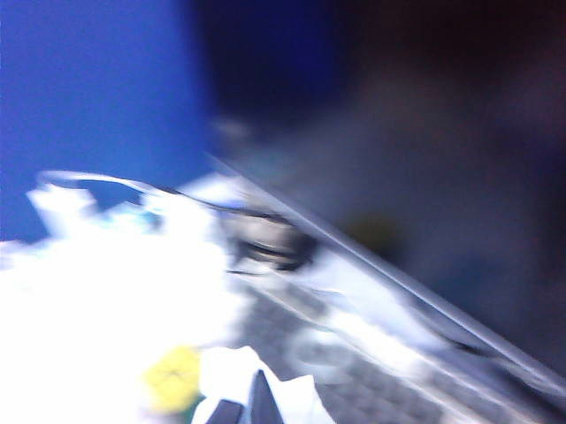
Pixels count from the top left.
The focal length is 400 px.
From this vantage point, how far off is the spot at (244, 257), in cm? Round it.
51
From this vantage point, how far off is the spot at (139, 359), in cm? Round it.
45
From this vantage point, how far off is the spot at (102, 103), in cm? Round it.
51
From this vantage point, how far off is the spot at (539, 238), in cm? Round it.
18
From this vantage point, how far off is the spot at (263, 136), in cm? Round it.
32
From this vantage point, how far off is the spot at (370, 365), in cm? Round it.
38
